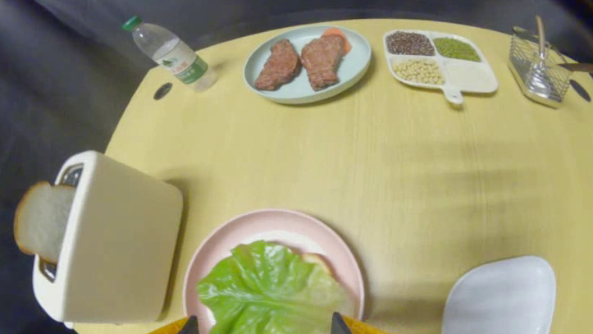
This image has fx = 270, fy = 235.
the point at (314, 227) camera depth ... 26.6cm
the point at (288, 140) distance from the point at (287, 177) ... 6.4cm
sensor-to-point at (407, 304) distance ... 21.7cm
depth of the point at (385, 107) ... 34.7cm
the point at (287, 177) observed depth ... 33.4cm
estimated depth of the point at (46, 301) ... 16.6cm
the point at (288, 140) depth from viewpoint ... 36.5cm
